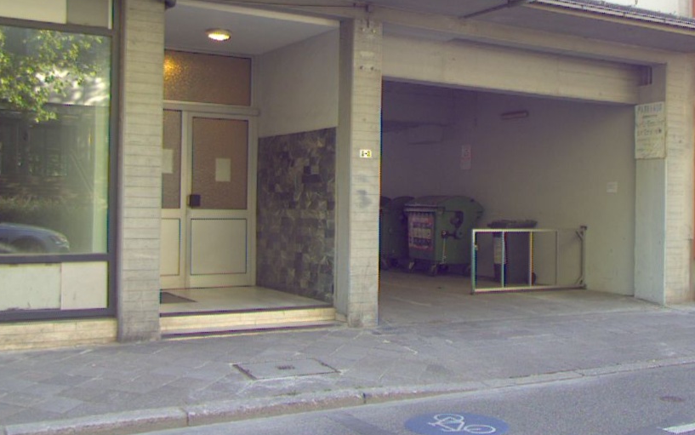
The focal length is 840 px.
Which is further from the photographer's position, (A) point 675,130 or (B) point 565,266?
(B) point 565,266

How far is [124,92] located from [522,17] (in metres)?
5.02

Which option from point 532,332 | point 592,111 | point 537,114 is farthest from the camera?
point 537,114

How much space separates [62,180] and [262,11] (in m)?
3.01

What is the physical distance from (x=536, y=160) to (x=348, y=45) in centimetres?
606

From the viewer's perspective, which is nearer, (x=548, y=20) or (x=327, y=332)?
(x=327, y=332)

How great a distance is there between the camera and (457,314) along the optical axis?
10242mm

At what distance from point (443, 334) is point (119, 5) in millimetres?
4671

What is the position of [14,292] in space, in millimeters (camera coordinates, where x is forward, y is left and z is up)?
(7788, 3087, -667)

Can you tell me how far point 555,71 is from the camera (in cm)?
1171

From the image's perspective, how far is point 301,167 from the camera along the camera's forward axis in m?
10.2

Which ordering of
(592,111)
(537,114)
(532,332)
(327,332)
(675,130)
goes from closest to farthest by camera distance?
(327,332), (532,332), (675,130), (592,111), (537,114)

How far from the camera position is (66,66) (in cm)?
955

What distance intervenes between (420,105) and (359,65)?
22.6ft

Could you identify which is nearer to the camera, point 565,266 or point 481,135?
point 565,266

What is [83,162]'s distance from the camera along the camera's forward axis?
8805mm

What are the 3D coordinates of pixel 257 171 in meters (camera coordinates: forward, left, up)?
(11.43, 1.24, 0.61)

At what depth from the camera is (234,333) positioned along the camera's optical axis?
28.2ft

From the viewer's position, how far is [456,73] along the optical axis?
10849 mm

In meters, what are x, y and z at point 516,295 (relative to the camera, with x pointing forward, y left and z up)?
(11.58, -2.33, -1.04)

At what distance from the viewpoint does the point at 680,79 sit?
1227 cm

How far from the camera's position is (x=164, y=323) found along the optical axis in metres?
8.76

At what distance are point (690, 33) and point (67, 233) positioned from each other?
27.5 feet
